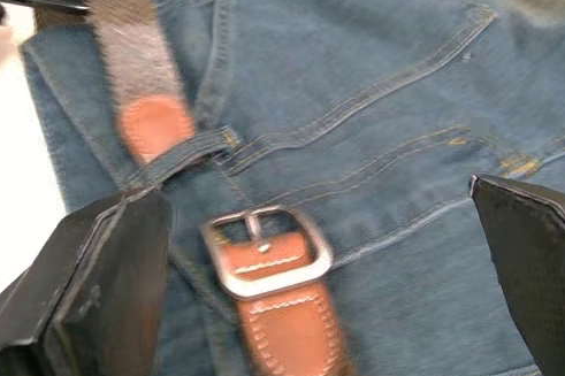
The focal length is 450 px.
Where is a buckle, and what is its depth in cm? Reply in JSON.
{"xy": [242, 288], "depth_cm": 16.2}
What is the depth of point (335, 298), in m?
0.173
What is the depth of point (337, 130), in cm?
22.3
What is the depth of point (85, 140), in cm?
21.0
